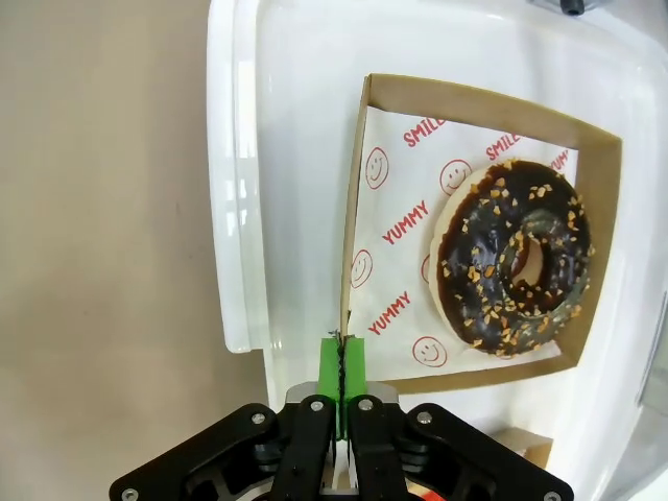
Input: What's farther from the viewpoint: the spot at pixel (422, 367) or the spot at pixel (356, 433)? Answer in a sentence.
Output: The spot at pixel (422, 367) is the more distant one.
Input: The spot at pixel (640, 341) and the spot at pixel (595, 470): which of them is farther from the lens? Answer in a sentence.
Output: The farther one is the spot at pixel (595, 470).
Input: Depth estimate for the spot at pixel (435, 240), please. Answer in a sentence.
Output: I'd estimate 15.4 centimetres.
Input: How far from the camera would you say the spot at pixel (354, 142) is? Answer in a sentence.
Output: I'd estimate 15.7 centimetres.
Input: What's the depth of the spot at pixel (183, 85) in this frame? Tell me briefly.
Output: About 14.5 centimetres.
